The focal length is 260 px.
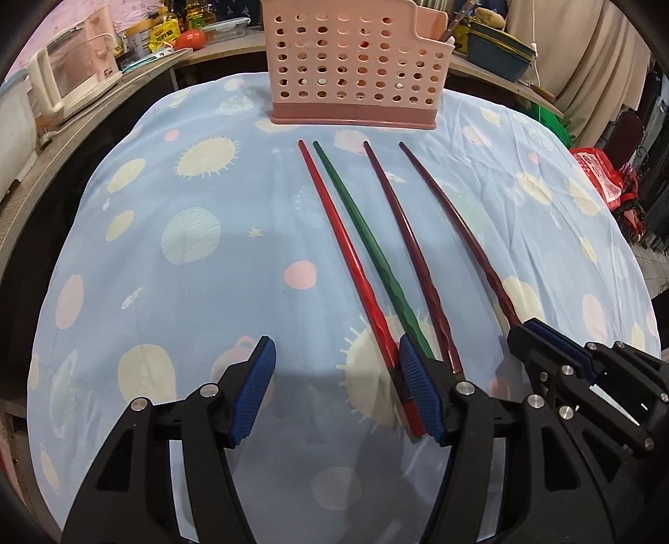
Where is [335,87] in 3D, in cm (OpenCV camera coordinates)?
(0.0, -17.8, 20.3)

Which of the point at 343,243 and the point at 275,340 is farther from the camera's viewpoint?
the point at 343,243

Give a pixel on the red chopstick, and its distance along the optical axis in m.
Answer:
[354,264], 0.150 m

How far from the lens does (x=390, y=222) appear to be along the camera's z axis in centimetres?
16.9

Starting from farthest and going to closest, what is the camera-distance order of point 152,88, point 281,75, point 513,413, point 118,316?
point 152,88 → point 281,75 → point 118,316 → point 513,413

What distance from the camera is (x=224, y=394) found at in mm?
74

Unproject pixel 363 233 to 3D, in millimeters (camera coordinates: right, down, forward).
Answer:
(18, -24, 161)

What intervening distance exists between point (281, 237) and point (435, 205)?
0.115m

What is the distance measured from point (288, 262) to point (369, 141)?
0.148 meters

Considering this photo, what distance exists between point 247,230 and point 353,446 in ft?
0.464

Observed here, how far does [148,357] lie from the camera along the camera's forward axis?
0.375ft

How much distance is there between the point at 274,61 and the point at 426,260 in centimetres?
22.7

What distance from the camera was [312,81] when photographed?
199 mm

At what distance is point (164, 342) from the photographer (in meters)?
0.120

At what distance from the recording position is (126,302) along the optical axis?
129 mm

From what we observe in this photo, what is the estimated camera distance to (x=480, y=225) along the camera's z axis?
0.172m

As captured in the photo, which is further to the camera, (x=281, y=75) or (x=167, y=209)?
(x=281, y=75)

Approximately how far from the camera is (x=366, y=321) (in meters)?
0.134
